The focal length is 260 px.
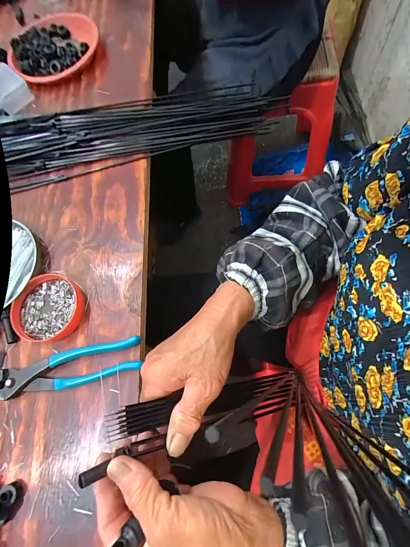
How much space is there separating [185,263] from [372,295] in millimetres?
1025

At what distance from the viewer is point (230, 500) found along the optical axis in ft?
0.593

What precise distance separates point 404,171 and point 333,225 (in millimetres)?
76

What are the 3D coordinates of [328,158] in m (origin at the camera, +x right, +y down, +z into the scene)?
(0.563, -0.515, 1.215)

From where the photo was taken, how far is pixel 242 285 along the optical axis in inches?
9.54

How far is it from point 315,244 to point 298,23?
566 mm

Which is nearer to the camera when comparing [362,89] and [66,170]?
[66,170]

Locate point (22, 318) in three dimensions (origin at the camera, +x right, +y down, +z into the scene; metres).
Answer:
(-0.218, 0.056, 0.327)

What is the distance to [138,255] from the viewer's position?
344 millimetres

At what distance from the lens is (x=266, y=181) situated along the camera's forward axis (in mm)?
1086

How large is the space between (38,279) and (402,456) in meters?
0.394

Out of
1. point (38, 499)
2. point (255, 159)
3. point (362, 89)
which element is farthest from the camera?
point (362, 89)

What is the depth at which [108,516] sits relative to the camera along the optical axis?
0.180 metres

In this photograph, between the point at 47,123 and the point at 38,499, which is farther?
the point at 47,123

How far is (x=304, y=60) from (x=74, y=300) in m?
0.740

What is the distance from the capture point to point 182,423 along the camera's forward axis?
8.16 inches

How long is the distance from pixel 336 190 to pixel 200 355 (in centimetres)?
22.0

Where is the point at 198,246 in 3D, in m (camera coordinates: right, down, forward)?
(-0.022, -0.114, 1.215)

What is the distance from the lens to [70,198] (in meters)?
0.391

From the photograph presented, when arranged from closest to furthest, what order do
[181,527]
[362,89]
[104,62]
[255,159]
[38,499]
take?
[181,527] → [38,499] → [104,62] → [255,159] → [362,89]

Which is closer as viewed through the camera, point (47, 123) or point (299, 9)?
point (47, 123)

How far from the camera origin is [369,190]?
0.233 meters

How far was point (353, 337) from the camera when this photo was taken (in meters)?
0.216
